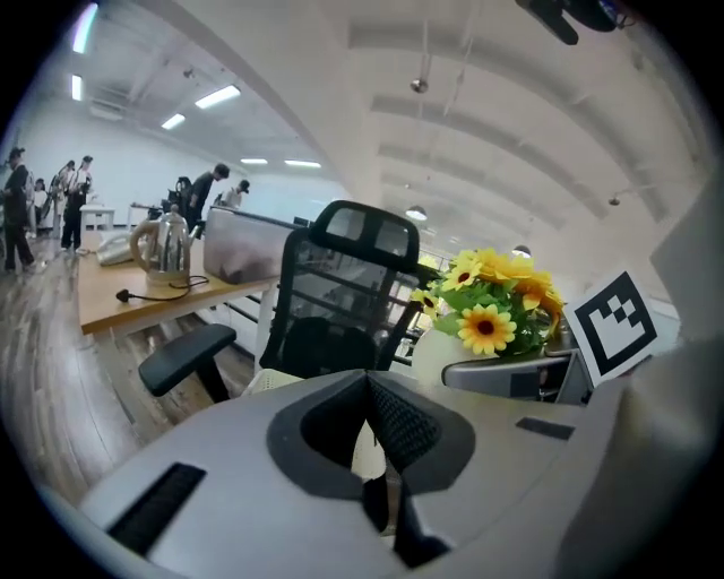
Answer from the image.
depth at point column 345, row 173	3062 mm
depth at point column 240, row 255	533 mm
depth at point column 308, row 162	4159 mm
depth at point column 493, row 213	4453 mm
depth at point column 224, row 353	1028 mm
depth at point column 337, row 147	2340 mm
